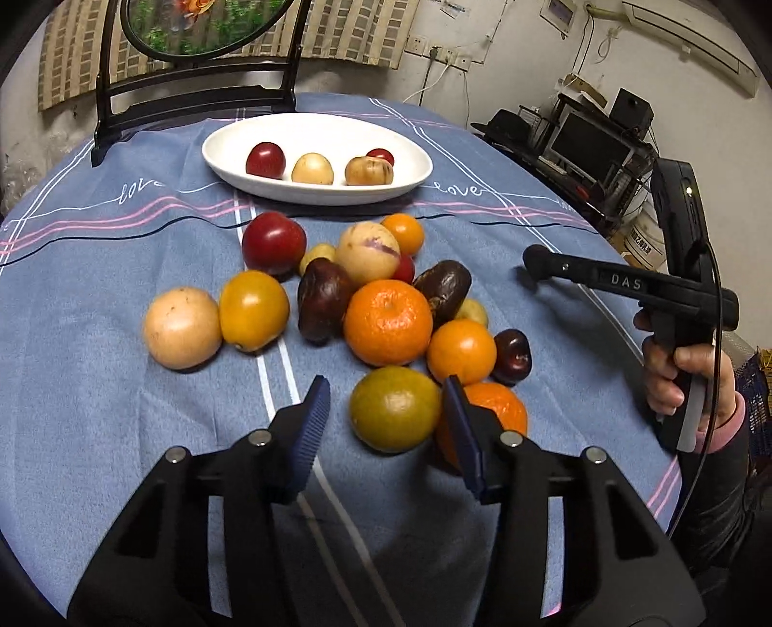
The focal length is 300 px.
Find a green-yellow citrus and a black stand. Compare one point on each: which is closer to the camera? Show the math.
Green-yellow citrus: pixel (393, 410), depth ≈ 11.0 cm
Black stand: pixel (193, 97), depth ≈ 32.0 cm
Depths: 11.0 < 32.0
Answer: green-yellow citrus
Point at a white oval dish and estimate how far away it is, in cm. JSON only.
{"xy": [232, 159], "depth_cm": 26.5}
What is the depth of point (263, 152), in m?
0.220
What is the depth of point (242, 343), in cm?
13.0
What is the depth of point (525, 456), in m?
0.062
